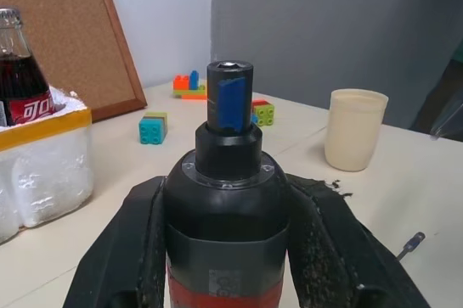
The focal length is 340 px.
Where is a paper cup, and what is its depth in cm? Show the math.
Position in the image: (357, 109)
Edge pixels: (347, 171), (360, 90)
Size in pixels = √((360 - 347)² + (171 - 90)²) = 82 px
Actual size ≈ 11.3 cm
Distance from the camera = focal length × actual size / size in pixels = 340 × 11.3 / 82 = 46.9 cm
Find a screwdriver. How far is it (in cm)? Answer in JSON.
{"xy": [415, 241], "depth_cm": 33.1}
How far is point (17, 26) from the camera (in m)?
0.308
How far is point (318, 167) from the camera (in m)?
0.490
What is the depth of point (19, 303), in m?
0.282
